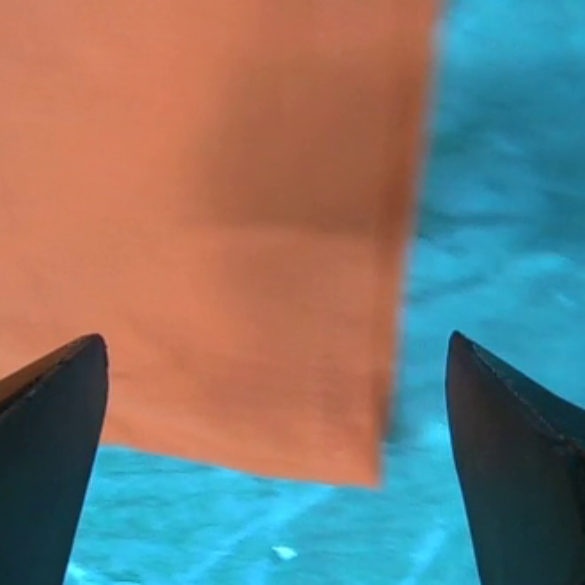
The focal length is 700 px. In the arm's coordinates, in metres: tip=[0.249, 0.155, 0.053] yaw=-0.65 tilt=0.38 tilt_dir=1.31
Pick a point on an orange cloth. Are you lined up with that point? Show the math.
Orange cloth: at (48, 94)
Going straight down, the gripper lands at: (304, 258)
Error right in the image ≈ -0.063 m
Error up in the image ≈ 0.042 m
Image right, in the arm's axes = (cos(yaw), sin(yaw)) = (cos(-0.65), sin(-0.65)) = (0.796, -0.605)
Image up, in the arm's axes = (-sin(yaw), cos(yaw)) = (0.605, 0.796)
Move = error right × image right + error up × image up = -0.063 × (0.796, -0.605) + 0.042 × (0.605, 0.796) = (-0.025, 0.072) m
Goal = tip + move = (0.249, 0.155) + (-0.025, 0.072) = (0.224, 0.227) m
Length of the move = √((-0.025)² + 0.072²) = 0.076 m
Lined up (within 0.02 m)? 0.076 ≥ 0.02, so no
